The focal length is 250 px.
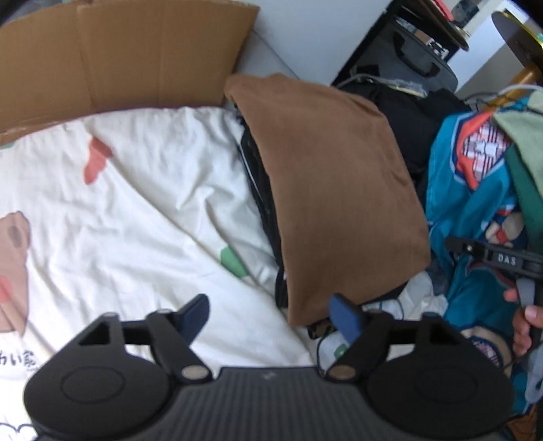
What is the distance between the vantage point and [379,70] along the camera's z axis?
47.4cm

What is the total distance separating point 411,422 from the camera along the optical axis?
3.5 centimetres

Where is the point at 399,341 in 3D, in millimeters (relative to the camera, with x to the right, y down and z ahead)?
(51, 41, 82)

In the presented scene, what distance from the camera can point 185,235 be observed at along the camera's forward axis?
0.261m

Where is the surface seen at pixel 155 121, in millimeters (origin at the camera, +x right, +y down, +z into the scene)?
(-162, -167, 307)

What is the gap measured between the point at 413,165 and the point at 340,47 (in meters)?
0.235

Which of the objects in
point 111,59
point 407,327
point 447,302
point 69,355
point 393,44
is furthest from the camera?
point 393,44

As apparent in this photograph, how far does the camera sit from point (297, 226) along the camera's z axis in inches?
8.43

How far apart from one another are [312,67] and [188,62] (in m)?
0.200

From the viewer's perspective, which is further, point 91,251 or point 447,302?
point 447,302

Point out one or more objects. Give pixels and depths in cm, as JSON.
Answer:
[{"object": "flattened cardboard sheet", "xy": [126, 54], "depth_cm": 21.0}, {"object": "white printed bedsheet", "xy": [136, 204], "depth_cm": 25.5}]

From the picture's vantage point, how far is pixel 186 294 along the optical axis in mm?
240

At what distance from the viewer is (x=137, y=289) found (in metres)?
0.223

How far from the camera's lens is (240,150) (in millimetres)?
325

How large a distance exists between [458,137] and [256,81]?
0.981ft

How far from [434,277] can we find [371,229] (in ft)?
0.831

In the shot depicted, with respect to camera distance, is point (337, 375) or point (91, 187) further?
point (91, 187)

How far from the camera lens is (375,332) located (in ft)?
0.251
